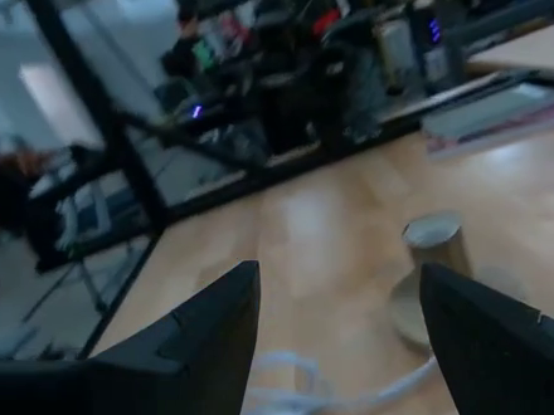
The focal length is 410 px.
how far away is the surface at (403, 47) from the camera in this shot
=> 305.9 centimeters
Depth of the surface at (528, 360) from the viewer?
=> 6.1 centimeters
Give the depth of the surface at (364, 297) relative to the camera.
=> 36.8 centimeters
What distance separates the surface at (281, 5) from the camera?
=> 61.3 centimeters
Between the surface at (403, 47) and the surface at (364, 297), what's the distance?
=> 312.1 centimeters
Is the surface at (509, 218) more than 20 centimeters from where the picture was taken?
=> yes
